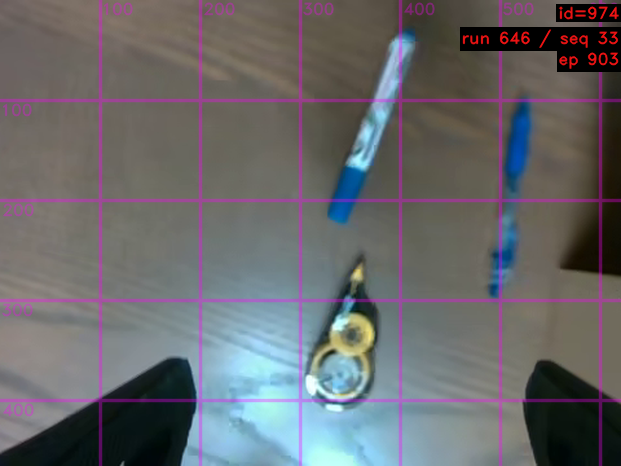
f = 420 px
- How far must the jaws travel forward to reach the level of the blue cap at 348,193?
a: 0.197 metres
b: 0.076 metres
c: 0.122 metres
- a
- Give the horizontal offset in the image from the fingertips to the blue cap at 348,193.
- 0.005 metres left.
